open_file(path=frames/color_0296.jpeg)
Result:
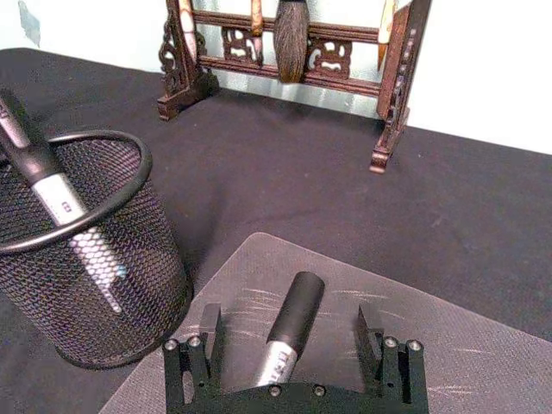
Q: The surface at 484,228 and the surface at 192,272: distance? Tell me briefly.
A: 0.211m
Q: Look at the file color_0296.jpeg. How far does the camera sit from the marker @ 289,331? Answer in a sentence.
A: The depth is 0.174m.
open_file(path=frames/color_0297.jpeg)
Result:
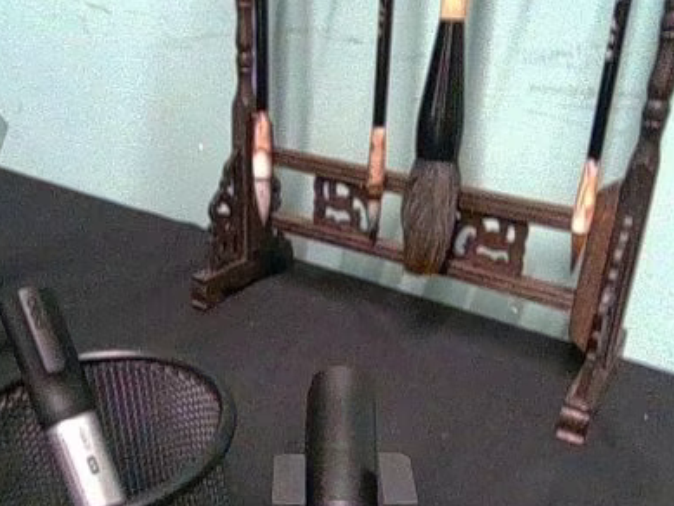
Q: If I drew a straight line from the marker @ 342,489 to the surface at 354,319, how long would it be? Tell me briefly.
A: approx 0.314m
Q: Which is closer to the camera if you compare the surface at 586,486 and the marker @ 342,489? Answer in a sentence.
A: The marker @ 342,489 is closest.
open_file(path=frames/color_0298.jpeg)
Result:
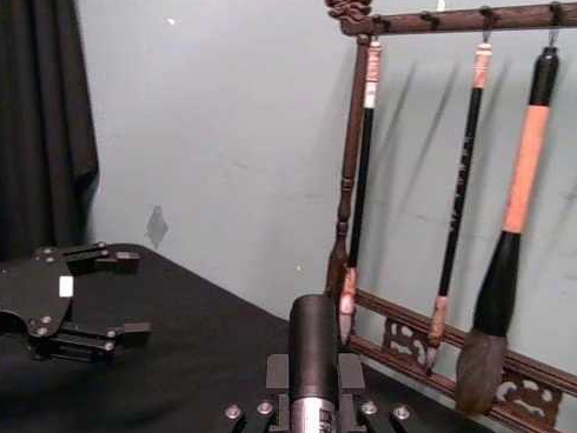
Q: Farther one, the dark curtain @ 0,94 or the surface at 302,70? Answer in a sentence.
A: The dark curtain @ 0,94 is more distant.
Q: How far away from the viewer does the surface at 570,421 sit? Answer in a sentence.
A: It's roughly 0.349m from the lens.
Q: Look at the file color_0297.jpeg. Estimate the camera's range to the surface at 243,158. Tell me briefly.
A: Close to 0.462m.
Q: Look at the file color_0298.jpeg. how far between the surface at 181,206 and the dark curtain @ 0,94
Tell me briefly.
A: Straight line: 0.424m.
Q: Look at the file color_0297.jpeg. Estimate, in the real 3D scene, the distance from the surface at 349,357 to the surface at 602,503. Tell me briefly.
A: Somewhere around 0.163m.
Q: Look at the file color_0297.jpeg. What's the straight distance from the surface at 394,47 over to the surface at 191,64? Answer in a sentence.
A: The distance is about 0.195m.
